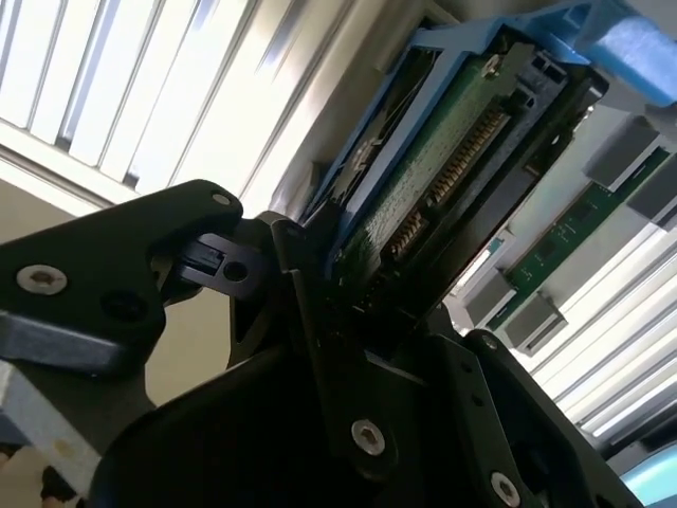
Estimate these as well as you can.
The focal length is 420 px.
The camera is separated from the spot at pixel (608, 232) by 257mm.
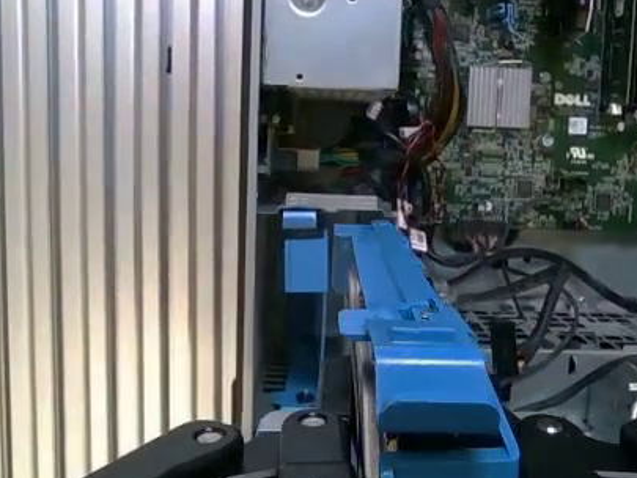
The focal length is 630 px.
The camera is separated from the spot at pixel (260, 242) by 311mm.
